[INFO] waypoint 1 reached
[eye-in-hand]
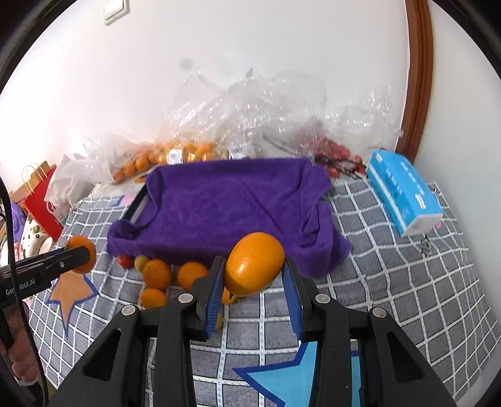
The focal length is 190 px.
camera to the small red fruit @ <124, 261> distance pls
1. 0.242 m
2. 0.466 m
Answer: 1
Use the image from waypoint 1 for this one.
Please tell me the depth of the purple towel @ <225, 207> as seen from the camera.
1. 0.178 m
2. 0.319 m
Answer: 2
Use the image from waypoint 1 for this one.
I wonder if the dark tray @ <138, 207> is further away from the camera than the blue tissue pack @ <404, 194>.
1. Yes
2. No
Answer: 1
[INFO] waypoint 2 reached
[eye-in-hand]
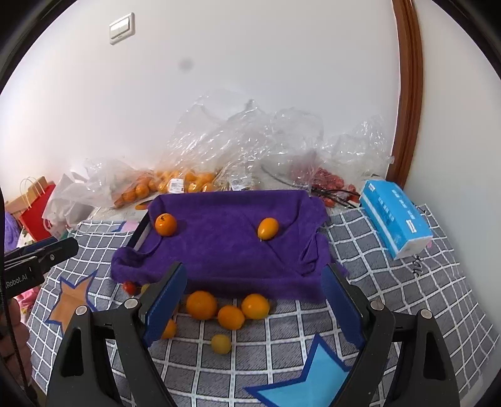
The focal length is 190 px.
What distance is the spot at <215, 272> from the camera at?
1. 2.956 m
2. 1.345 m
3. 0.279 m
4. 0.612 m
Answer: 3
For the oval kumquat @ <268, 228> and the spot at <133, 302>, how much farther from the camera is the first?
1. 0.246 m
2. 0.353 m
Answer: 1
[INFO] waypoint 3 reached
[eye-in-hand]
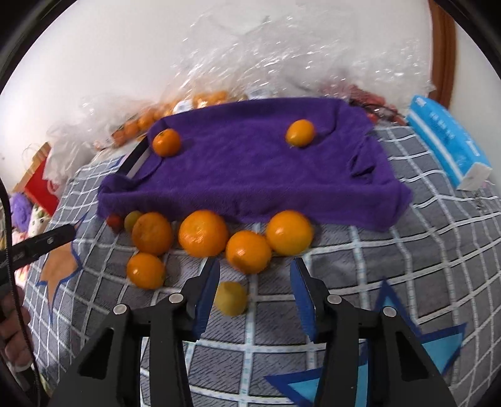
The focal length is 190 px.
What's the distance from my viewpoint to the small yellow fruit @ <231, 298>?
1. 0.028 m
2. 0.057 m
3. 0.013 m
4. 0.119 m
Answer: 4
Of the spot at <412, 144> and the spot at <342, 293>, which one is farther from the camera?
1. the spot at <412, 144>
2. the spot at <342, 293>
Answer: 1
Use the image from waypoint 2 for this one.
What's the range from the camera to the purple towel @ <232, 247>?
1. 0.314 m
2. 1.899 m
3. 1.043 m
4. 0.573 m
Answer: 1
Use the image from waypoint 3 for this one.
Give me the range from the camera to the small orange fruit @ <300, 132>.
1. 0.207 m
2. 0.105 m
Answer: 1
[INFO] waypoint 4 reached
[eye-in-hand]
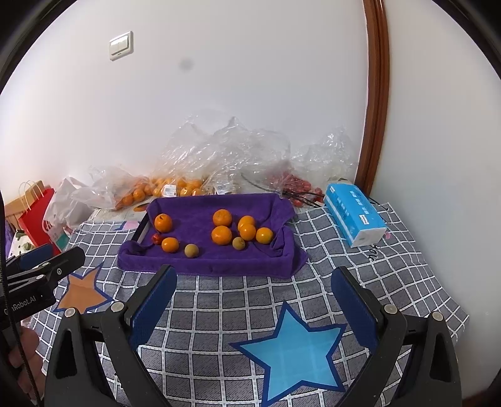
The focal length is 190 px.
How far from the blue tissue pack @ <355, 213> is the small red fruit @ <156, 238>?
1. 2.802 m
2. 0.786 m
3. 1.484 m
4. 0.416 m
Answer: 4
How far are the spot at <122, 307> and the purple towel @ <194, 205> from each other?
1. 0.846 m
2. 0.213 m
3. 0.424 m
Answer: 3
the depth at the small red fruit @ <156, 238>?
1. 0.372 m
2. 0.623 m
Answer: 1
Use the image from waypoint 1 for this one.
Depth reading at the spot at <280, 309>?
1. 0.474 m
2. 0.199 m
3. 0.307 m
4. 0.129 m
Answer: 2
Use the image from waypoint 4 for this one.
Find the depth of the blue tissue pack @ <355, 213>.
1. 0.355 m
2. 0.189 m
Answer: 1
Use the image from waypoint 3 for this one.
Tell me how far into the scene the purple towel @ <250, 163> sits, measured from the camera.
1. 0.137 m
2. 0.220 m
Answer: 2
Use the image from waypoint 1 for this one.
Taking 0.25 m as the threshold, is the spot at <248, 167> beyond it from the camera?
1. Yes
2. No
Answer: 1
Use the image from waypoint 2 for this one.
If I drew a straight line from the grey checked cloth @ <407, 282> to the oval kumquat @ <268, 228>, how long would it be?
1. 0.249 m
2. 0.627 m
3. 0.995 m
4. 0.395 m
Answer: 1
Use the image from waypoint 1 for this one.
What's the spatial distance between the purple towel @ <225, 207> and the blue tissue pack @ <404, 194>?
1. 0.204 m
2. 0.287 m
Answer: 2
